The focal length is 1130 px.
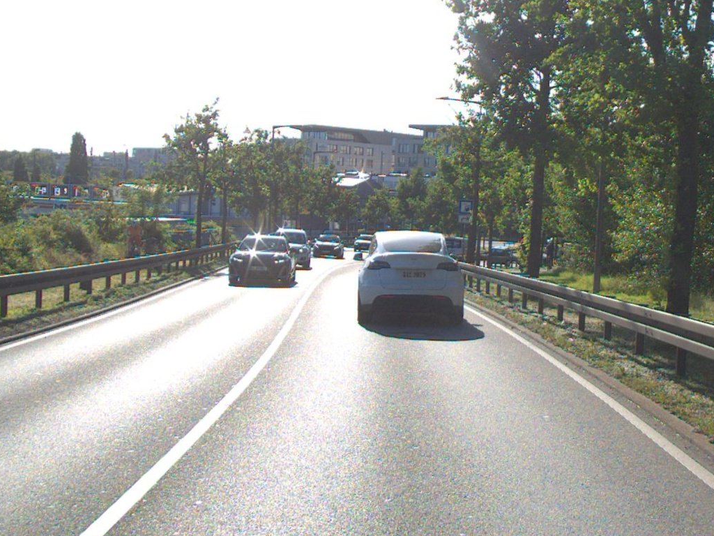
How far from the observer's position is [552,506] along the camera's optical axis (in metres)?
6.49

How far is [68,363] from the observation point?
1380 cm

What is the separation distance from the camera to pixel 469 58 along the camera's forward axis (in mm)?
26697

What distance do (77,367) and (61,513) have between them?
6968 millimetres

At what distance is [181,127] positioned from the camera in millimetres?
49408

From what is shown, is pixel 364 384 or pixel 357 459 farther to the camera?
pixel 364 384

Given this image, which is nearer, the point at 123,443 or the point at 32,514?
the point at 32,514

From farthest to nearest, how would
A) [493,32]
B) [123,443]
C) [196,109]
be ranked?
[196,109] > [493,32] > [123,443]

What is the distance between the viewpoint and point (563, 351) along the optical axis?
15064 mm

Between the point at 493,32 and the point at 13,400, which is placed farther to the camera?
the point at 493,32

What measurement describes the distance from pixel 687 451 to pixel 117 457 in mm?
4054

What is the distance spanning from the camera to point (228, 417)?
32.0 feet

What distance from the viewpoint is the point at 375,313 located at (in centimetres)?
1983

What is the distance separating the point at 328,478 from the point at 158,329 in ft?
38.3

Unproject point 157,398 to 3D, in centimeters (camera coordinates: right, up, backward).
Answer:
(-185, -116, -1078)

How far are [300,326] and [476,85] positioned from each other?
10.7 m

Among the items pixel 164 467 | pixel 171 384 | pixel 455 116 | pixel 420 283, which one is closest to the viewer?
pixel 164 467

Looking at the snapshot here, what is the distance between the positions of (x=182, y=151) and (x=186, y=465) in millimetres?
44977

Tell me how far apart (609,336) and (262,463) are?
377 inches

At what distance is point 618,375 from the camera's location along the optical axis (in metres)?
12.2

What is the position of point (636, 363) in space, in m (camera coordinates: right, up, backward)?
(3.29, -1.07, -13.03)

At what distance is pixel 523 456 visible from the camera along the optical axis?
800 cm

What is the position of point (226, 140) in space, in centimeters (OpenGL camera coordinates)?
(-591, 555, -5221)
